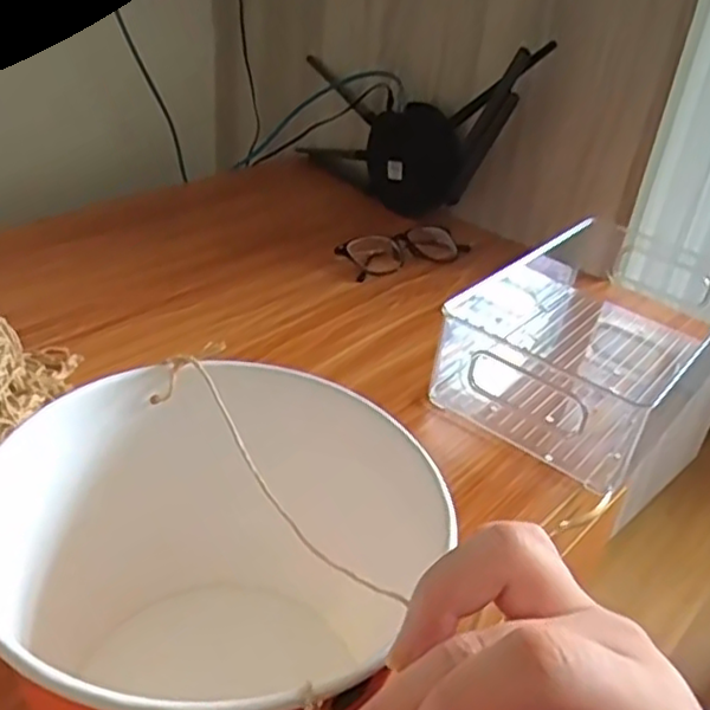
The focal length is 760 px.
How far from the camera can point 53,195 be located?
31.68 inches

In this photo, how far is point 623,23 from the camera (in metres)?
0.65

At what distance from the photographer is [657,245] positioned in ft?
3.24

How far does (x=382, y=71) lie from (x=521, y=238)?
0.776 feet

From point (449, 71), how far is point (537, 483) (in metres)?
0.47

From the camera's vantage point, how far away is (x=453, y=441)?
51.9 centimetres

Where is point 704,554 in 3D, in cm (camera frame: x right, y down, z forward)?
(65.1, 37.1, 141.4)

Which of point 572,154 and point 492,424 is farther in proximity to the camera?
point 572,154

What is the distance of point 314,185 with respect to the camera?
903 mm

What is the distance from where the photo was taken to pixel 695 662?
139.7 cm

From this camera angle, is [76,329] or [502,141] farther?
[502,141]

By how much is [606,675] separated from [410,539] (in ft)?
0.43

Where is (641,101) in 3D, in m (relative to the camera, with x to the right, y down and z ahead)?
(0.250, -0.221, 0.662)

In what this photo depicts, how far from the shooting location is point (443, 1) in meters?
0.75

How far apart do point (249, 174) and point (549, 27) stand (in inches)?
15.54

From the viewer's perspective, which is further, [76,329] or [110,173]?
[110,173]

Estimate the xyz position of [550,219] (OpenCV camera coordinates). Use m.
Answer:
(0.199, -0.138, 0.771)

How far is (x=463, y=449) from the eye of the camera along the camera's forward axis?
514mm

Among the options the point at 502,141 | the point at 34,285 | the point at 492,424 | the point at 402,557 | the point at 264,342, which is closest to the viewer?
the point at 402,557

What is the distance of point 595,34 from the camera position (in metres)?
0.67

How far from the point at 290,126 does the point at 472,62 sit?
0.834 ft

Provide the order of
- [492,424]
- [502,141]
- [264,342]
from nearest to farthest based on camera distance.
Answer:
[492,424] → [264,342] → [502,141]
